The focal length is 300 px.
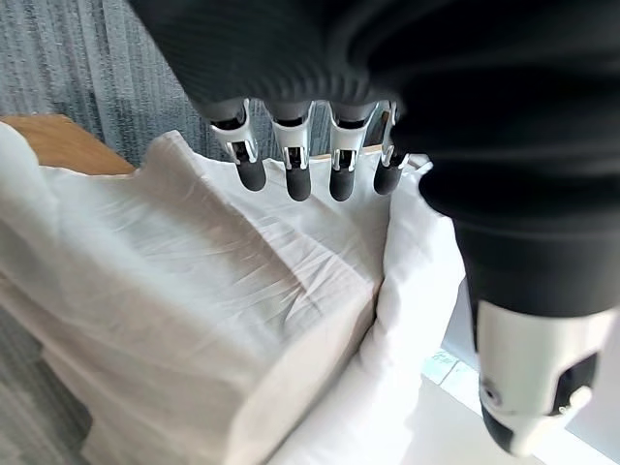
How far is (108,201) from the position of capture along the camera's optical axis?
33.4 centimetres

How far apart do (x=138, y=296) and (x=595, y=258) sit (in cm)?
29.4

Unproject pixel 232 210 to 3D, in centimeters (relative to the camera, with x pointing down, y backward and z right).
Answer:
(-4.7, -36.0, -9.9)

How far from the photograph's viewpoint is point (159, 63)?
0.57 meters

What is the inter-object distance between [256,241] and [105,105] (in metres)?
0.44

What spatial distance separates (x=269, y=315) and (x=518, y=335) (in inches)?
9.51

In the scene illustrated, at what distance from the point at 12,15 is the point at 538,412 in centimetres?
68.3

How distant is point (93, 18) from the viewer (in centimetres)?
47.4

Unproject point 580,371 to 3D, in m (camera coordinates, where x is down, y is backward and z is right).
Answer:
(0.027, -0.066, 0.058)

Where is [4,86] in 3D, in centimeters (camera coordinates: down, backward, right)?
(-24.0, -43.8, -45.8)

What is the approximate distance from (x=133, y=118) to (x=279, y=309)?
532mm

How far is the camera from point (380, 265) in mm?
409

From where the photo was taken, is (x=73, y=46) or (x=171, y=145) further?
(x=73, y=46)

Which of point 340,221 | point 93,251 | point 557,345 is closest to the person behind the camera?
point 557,345

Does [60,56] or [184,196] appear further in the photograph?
[60,56]

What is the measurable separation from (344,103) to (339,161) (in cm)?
8.8

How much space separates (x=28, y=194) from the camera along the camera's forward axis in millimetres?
278

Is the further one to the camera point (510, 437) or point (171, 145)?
point (171, 145)

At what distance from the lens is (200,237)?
334 mm

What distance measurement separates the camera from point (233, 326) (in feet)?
0.88

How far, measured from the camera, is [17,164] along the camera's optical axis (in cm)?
28.6

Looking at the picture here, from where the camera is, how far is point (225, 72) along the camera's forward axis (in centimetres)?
7.1

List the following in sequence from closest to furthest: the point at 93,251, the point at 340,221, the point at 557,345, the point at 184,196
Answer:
the point at 557,345 < the point at 93,251 < the point at 184,196 < the point at 340,221
